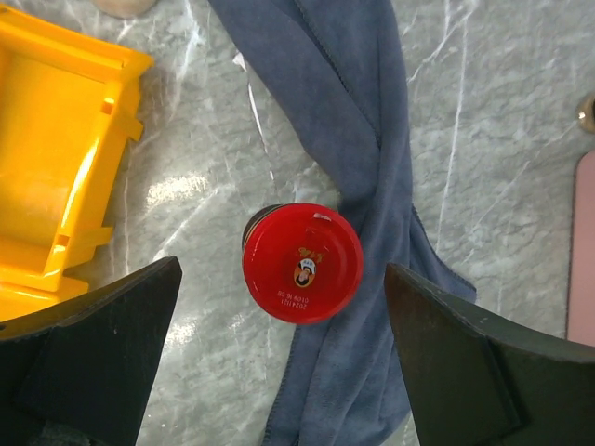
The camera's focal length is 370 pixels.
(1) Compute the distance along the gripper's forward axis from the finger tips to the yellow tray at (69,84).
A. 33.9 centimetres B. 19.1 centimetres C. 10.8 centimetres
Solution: B
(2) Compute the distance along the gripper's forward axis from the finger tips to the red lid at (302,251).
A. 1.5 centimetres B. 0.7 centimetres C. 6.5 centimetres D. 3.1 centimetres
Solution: D
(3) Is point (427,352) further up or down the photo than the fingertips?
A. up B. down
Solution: B
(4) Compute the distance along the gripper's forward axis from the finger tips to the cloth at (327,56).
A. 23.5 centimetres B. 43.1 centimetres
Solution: A
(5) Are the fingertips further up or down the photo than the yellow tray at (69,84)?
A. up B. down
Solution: B
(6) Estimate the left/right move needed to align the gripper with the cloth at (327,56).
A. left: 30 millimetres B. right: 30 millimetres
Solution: B
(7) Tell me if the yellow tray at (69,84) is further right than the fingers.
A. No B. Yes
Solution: A
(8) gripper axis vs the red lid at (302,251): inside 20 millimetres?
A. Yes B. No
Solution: B
